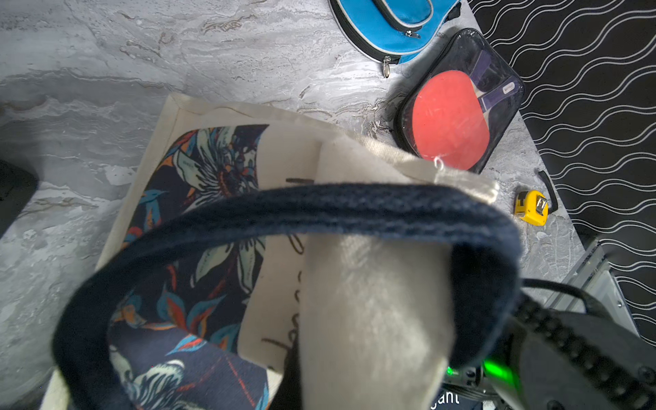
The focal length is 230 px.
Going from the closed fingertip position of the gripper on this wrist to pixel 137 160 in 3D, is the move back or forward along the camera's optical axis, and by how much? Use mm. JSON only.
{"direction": "forward", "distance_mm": 155}

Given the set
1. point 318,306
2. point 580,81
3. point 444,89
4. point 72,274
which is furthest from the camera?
point 580,81

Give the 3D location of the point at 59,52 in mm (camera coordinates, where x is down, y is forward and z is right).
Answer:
(-143, 241, -279)

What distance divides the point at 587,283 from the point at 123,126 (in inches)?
31.94

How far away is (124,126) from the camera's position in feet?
0.822

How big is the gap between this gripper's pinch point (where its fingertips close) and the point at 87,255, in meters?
0.270

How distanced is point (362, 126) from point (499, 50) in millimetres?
408

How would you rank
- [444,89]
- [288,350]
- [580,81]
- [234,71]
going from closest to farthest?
[288,350], [234,71], [444,89], [580,81]

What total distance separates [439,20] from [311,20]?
0.217 m

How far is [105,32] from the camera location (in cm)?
25.6

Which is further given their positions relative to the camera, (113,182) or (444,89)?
(444,89)

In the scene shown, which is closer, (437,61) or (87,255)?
(87,255)

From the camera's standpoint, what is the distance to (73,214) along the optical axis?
228mm

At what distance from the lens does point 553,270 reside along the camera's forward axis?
0.437 m

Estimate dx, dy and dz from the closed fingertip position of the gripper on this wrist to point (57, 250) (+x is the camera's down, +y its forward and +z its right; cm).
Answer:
(-0.1, 12.6, -25.8)

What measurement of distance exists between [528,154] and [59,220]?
713 mm

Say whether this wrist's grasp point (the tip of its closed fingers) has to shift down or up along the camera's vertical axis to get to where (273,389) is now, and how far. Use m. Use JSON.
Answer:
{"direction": "down", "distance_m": 0.109}

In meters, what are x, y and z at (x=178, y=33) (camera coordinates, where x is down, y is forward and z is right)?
(-0.187, 0.281, -0.179)

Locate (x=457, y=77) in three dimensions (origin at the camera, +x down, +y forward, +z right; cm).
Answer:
(-18.3, 37.5, 21.9)

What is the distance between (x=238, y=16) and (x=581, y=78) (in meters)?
0.585

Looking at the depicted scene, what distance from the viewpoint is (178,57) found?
0.909ft

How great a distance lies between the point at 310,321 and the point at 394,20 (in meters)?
0.402

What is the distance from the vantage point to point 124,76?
257 millimetres

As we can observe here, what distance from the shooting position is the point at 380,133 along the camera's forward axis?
35.4 centimetres

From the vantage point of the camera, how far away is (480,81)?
1.294 feet

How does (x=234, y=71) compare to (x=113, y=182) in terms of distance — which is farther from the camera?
(x=234, y=71)

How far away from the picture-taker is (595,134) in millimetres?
423
